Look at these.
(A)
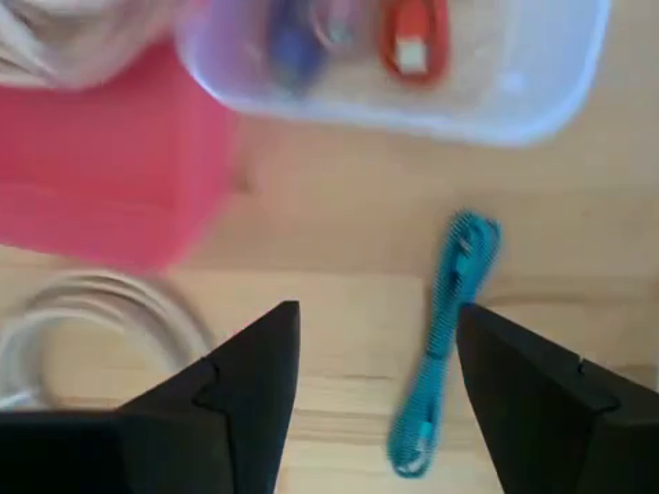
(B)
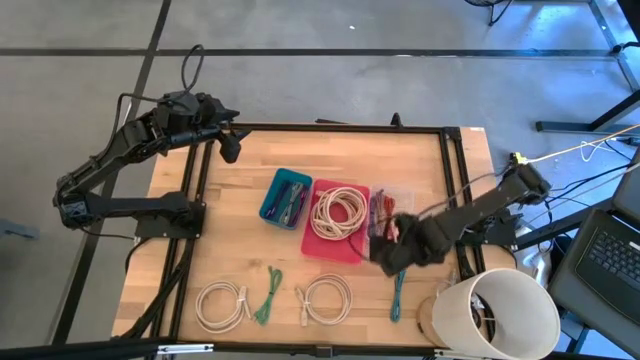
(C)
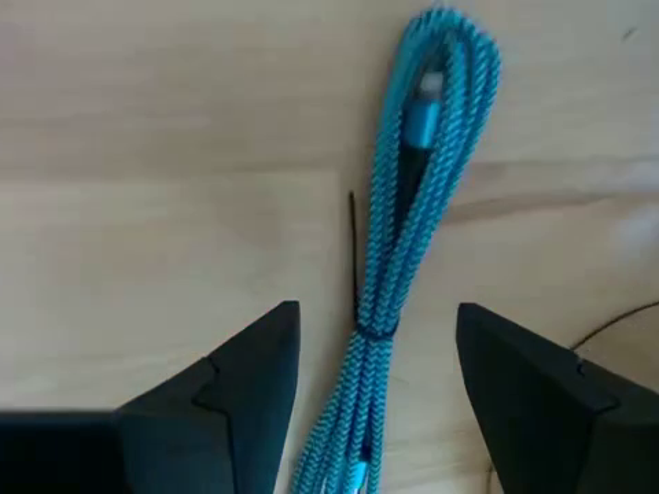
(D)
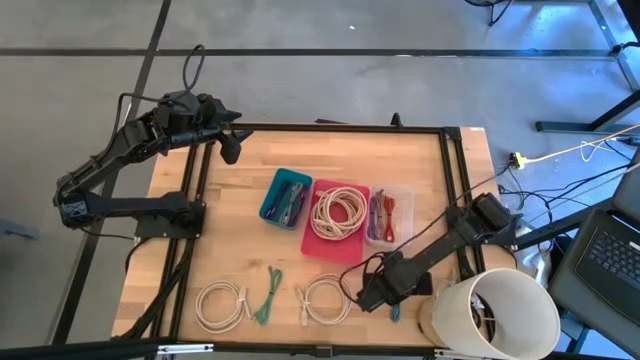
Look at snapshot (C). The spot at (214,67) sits 4.1 inches from the camera.
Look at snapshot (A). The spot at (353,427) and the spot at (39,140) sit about 10.2 inches from each other.
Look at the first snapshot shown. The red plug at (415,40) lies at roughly 7.7 inches from the camera.
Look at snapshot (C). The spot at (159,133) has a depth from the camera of 4.2 inches.
